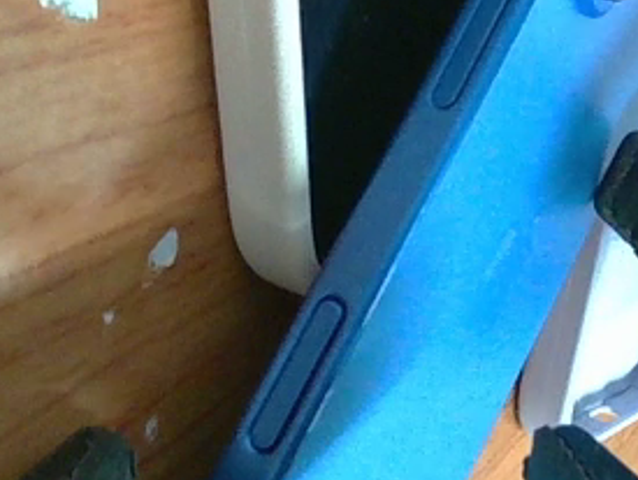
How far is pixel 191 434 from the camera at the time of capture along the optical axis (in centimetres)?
11.4

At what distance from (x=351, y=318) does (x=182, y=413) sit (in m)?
0.028

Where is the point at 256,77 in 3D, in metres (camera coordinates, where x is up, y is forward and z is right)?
(0.017, 0.092, -0.006)

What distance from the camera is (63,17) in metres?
0.083

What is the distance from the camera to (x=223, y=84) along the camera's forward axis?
95mm

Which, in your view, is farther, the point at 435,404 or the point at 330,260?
the point at 435,404

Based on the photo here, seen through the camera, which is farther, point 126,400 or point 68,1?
point 126,400

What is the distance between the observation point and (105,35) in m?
0.087

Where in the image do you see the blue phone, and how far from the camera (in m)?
[511, 221], 0.119 m

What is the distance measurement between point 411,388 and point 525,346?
0.037 metres

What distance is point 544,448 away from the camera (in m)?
0.090

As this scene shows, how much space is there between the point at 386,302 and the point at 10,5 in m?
0.048

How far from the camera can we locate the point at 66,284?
0.301 ft

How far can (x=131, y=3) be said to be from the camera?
0.290ft

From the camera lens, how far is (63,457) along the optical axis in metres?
0.085

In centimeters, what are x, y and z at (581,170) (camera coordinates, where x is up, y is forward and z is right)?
(1.0, 13.4, 3.9)

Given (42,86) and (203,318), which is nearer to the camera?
(42,86)

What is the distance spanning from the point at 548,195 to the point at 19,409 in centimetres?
7.5
